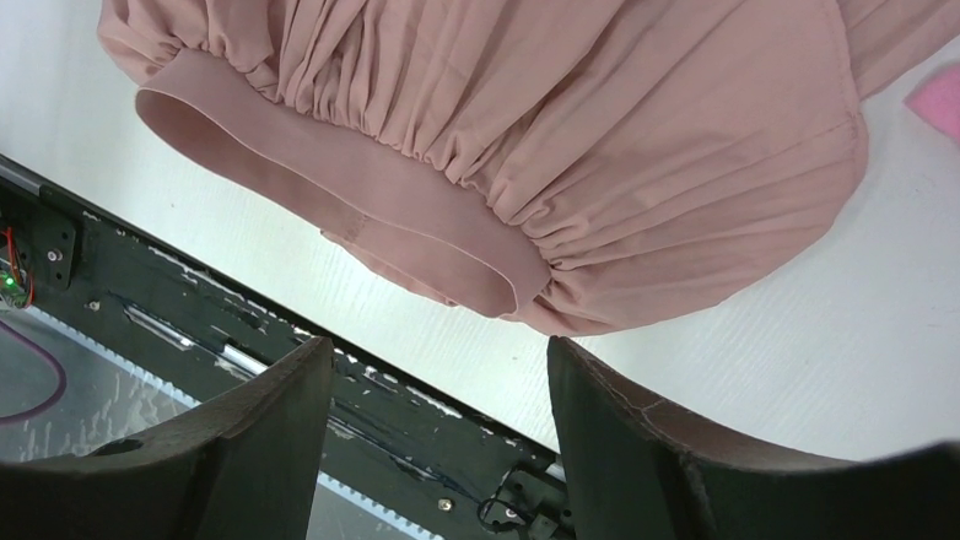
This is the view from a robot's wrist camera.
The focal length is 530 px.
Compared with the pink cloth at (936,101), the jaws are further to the left in the image.
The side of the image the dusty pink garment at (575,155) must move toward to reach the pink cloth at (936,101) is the right.
